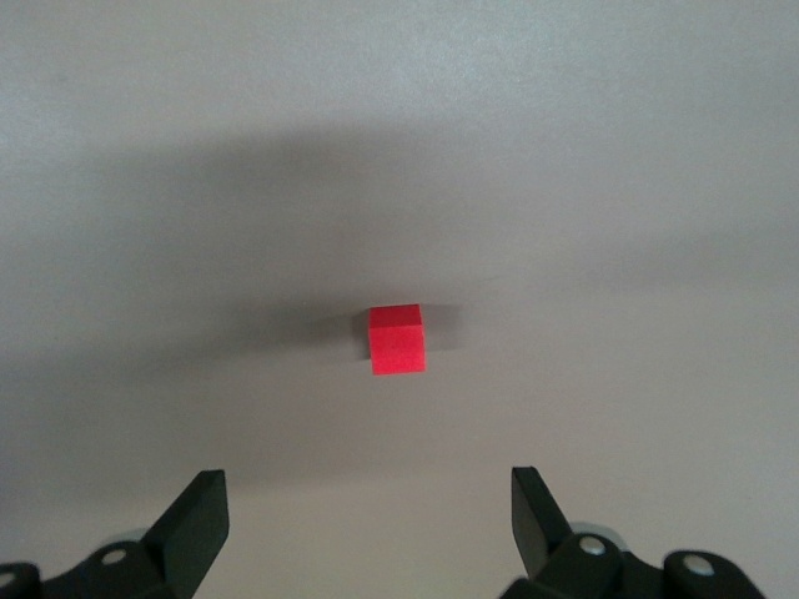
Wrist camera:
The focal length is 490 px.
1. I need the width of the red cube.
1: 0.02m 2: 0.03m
2
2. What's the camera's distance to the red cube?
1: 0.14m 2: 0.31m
2
